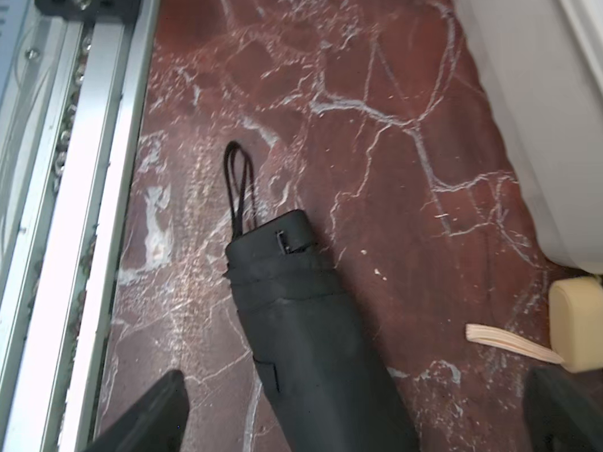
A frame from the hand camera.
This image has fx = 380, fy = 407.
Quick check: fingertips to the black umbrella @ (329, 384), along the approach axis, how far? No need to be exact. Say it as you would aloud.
Three inches

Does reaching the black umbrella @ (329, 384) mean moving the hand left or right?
Left

